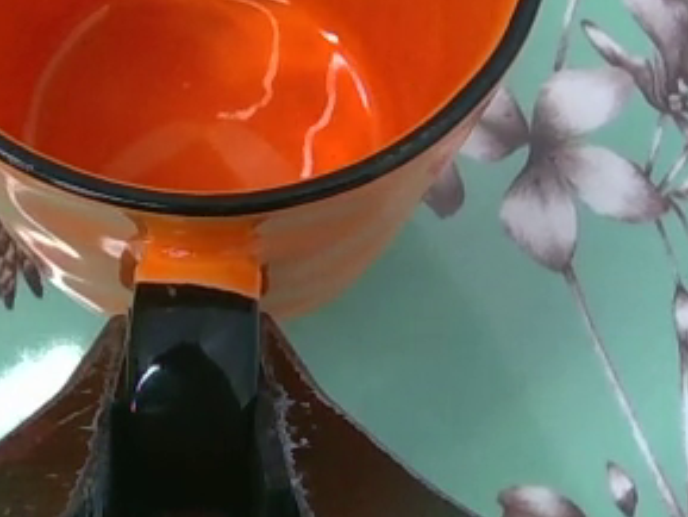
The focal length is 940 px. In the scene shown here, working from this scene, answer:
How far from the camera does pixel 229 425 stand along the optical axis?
0.108 meters

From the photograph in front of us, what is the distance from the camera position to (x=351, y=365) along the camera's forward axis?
0.202 m

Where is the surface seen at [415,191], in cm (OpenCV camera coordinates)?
(0.9, -0.9, 12.7)

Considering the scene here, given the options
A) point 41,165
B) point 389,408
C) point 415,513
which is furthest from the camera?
point 389,408

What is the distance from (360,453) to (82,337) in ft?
0.376

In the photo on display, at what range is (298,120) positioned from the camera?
6.76 inches

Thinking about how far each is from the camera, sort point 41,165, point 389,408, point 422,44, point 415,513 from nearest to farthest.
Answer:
point 415,513, point 41,165, point 422,44, point 389,408

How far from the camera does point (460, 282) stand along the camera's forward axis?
0.209 meters

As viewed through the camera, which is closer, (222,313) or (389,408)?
(222,313)

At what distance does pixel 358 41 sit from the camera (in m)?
0.171

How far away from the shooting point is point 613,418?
212 mm

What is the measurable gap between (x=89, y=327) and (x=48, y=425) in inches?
3.96

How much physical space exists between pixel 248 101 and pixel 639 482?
11.8 cm

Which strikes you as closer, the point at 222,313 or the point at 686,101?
the point at 222,313

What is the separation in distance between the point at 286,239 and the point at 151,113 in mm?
65

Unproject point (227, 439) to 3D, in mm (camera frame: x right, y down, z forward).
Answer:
(-14, 21, 107)

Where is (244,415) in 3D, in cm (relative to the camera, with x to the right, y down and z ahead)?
(-1.2, 1.8, 10.8)

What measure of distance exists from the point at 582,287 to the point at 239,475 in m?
0.125

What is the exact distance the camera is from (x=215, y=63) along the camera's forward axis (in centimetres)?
17.2

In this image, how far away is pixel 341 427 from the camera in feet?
0.329

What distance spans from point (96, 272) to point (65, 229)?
0.055 ft

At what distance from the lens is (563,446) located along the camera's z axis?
209mm
